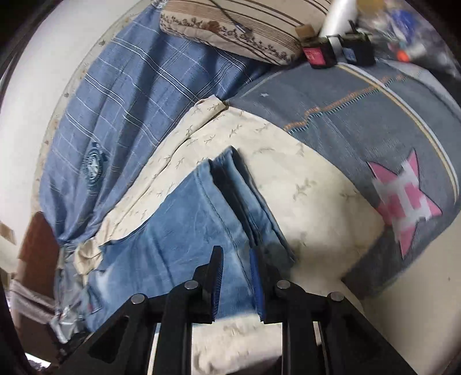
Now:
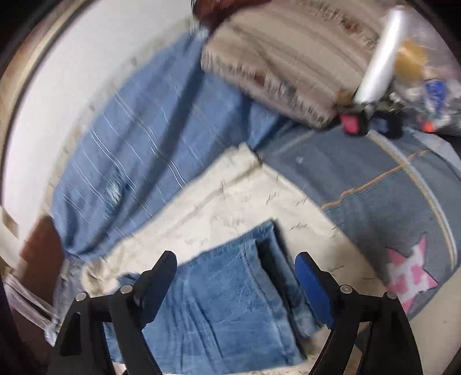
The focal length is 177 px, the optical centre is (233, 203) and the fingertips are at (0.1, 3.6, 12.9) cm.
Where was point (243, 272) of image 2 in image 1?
[196, 194]
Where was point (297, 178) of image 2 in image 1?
[260, 109]
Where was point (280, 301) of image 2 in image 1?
[239, 225]
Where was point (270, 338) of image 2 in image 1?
[232, 274]
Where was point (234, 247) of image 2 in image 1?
[189, 174]
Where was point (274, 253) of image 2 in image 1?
[233, 177]
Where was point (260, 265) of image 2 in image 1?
[213, 181]
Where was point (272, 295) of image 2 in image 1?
[230, 218]
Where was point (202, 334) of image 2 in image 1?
[157, 279]
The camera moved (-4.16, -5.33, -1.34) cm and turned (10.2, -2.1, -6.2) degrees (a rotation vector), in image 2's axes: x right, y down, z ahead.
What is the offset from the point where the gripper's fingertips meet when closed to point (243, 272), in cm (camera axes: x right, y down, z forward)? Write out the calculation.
Match in image 1: (196, 194)
Lens distortion: too large to triangulate
Depth by eye ≈ 21.6 cm
Right of the camera ≈ 1.2 cm
Down from the camera ≈ 8.9 cm
Offset = (right, down, depth) - fingertips = (1.2, 8.9, 21.6) - (0.1, 3.6, 12.9) = (1.1, 5.3, 8.7) cm
Is that point where the fingertips would close? no
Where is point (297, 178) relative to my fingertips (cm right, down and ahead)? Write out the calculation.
Match in image 1: (260, 109)
Lens distortion: too large to triangulate
Depth by eye ≈ 27.4 cm
Right of the camera ≈ 10.4 cm
Down from the camera ≈ -4.1 cm
Offset = (right, down, depth) - fingertips = (10.4, -4.1, 27.4) - (0.1, 3.6, 12.9) = (10.3, -7.7, 14.5) cm
Is that point where the fingertips would close? no
